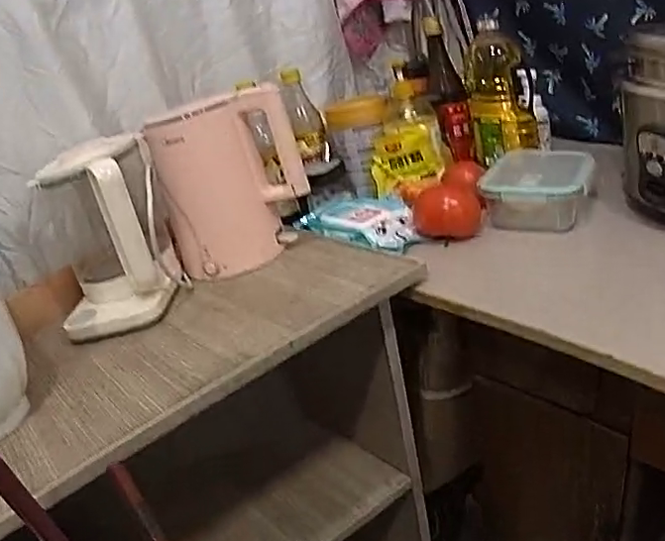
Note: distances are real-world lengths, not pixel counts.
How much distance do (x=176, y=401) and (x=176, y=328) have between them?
16.2 cm

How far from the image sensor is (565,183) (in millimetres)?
771

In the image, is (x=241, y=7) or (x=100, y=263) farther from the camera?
(x=241, y=7)

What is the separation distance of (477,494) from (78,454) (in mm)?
737

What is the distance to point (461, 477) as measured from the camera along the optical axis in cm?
102.8

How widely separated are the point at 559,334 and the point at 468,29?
2.582ft

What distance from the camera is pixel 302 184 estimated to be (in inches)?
31.44

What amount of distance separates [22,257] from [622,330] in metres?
0.77

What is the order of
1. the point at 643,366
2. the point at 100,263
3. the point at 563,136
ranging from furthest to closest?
the point at 563,136
the point at 100,263
the point at 643,366

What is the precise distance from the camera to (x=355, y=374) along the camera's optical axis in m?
0.88

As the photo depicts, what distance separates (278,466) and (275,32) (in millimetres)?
732

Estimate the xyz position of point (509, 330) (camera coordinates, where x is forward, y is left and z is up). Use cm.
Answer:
(62.5, -18.5, -5.8)

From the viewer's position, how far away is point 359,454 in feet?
3.12

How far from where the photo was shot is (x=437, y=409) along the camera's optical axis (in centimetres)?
92.1

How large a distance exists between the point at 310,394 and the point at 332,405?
6.0 centimetres

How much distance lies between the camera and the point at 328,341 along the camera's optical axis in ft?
2.96

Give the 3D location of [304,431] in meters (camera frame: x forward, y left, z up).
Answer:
(1.034, 0.048, -0.276)

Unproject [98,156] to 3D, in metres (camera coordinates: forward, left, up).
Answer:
(0.702, 0.277, 0.149)

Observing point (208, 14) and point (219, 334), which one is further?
point (208, 14)

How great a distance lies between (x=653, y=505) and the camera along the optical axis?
761 millimetres

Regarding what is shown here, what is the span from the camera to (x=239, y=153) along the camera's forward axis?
77.6cm

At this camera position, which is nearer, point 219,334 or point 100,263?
point 219,334

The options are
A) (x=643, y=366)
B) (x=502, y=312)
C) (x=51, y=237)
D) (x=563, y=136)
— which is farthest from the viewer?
(x=563, y=136)
